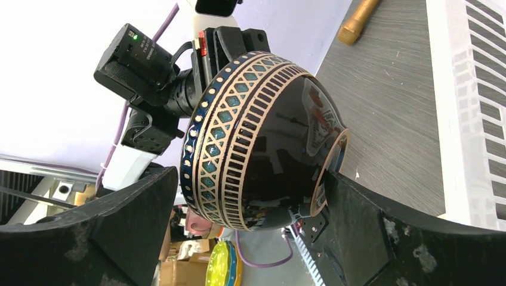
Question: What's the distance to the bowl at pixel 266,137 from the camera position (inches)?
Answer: 4.6 inches or so.

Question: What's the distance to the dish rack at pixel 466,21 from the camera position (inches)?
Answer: 11.0 inches or so.

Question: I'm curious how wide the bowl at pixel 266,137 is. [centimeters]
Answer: Around 7.1 centimeters, I'd say.

